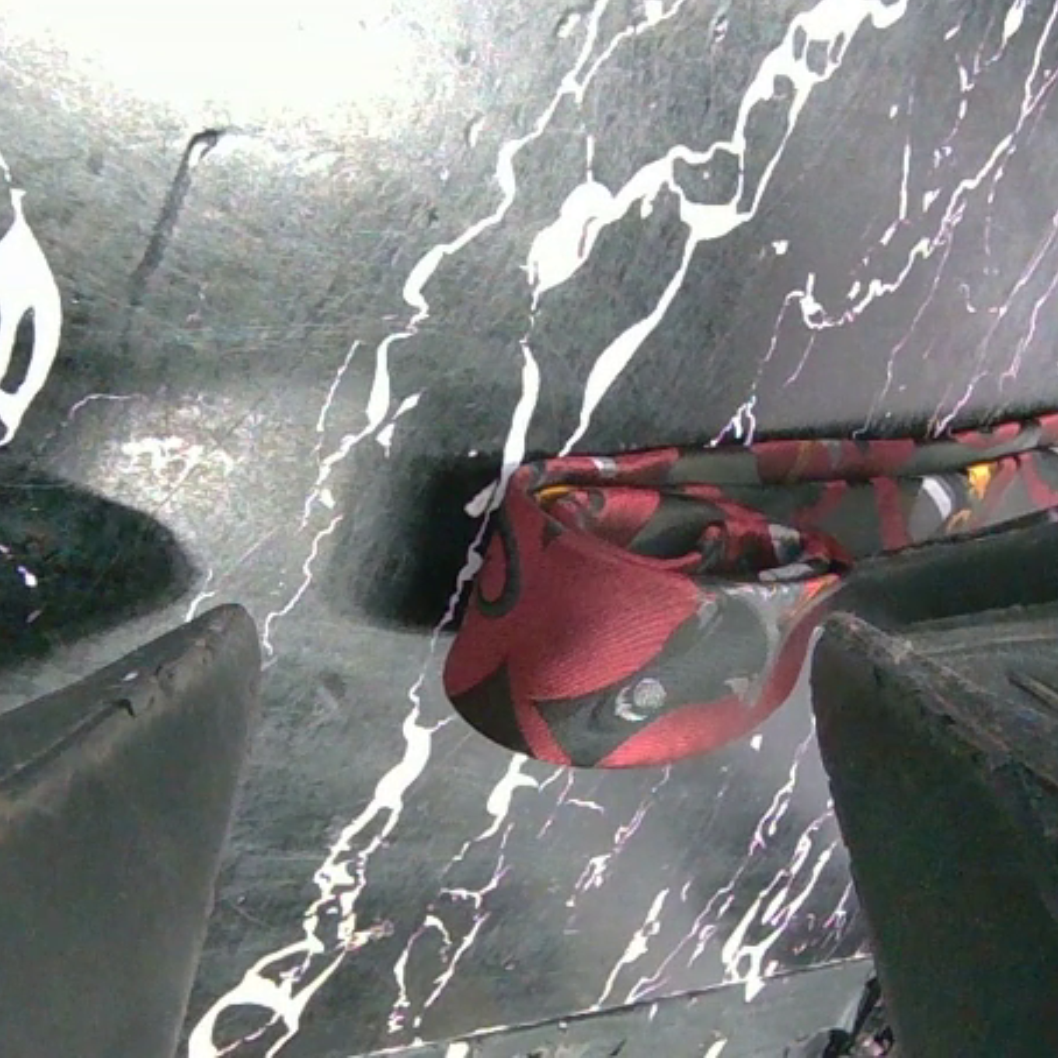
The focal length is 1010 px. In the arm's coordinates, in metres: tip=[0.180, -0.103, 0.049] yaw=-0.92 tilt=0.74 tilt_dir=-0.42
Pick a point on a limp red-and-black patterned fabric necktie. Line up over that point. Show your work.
Limp red-and-black patterned fabric necktie: pixel (672, 555)
Where the gripper would land: (395, 520)
Error right in the picture ~ 0.039 m
Error up in the picture ~ -0.010 m
Picture right, in the arm's axes = (cos(yaw), sin(yaw)) = (cos(-0.92), sin(-0.92)) = (0.606, -0.796)
Picture up, in the arm's axes = (-sin(yaw), cos(yaw)) = (0.796, 0.606)
Move = error right * picture right + error up * picture up = 0.039 * (0.606, -0.796) + (-0.010) * (0.796, 0.606) = (0.016, -0.037) m
Target = tip + move = (0.180, -0.103) + (0.016, -0.037) = (0.196, -0.140) m
Distance to move = sqrt(0.016**2 + (-0.037)**2) = 0.040 m
Already lined up (within 0.02 m)? 0.040 >= 0.02, so no
